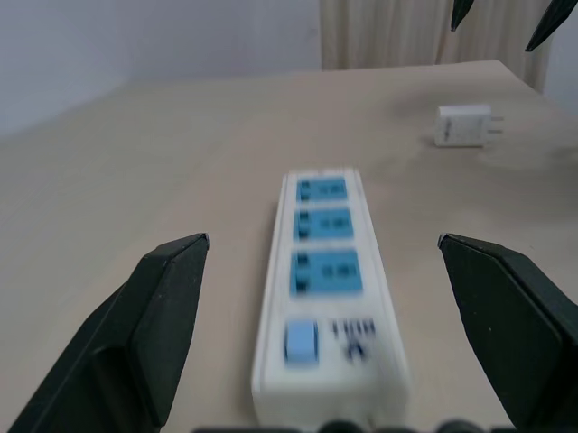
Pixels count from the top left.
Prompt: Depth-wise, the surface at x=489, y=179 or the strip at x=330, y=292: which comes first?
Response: The strip at x=330, y=292.

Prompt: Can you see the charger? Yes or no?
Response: Yes.

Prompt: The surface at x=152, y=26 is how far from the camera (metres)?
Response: 0.793 m.

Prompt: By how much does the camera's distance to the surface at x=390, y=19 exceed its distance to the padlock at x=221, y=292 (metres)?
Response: I can't answer that: there isn't a padlock in the photo.

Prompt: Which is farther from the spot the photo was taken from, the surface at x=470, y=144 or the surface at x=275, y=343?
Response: The surface at x=470, y=144.

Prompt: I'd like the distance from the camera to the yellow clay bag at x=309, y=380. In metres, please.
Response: I can't see the yellow clay bag here.

